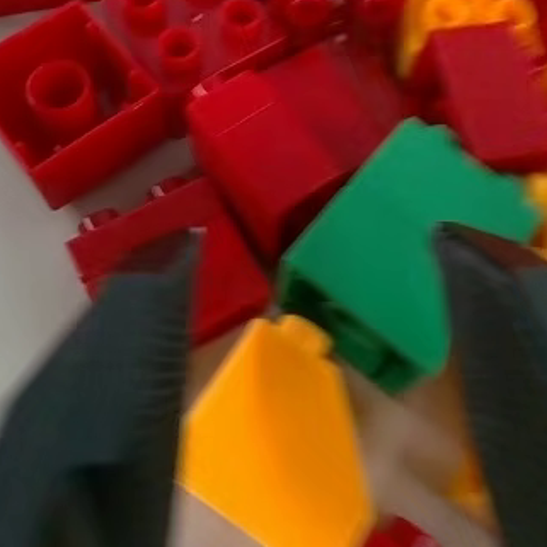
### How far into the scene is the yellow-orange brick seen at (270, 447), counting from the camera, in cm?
About 10.5 cm

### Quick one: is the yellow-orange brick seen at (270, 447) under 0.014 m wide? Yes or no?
No

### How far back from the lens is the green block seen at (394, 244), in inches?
About 4.6 in

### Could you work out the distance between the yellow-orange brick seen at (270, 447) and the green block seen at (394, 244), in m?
About 0.039 m

